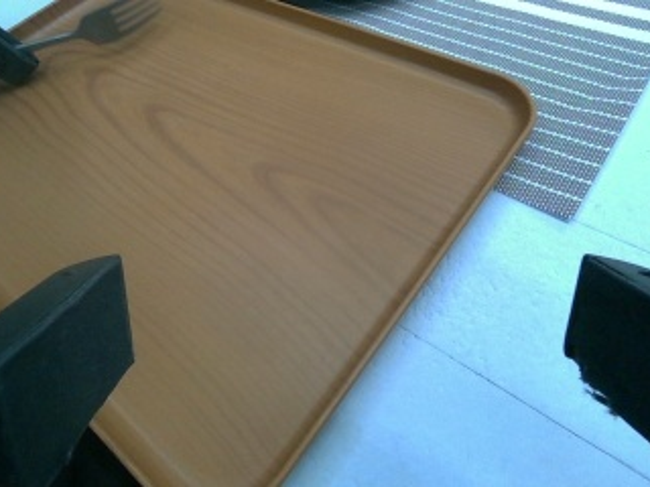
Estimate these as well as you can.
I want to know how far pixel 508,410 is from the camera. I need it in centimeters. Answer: 17.3 centimeters
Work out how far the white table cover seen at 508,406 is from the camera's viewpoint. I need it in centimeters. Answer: 17.4 centimeters
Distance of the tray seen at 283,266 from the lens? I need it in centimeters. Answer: 21.1 centimeters
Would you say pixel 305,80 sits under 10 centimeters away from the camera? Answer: No
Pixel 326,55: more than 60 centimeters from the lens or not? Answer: No
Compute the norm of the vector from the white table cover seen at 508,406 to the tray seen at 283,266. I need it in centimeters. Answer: 11.2 centimeters
